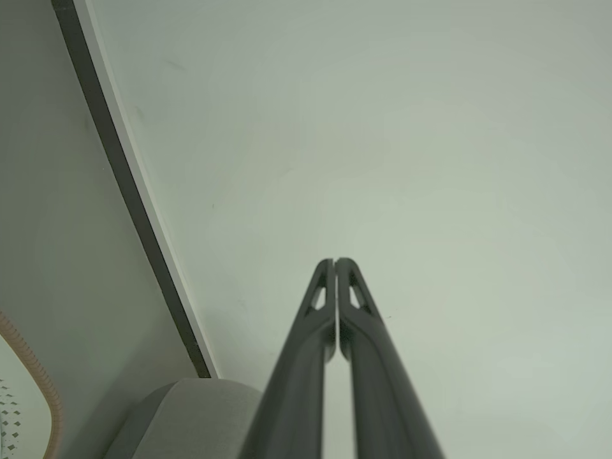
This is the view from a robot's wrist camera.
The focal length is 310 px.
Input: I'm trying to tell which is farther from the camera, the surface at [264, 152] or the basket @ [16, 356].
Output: surface at [264, 152]
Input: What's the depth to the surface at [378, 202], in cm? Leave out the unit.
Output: 65
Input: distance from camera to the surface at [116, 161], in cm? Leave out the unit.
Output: 67
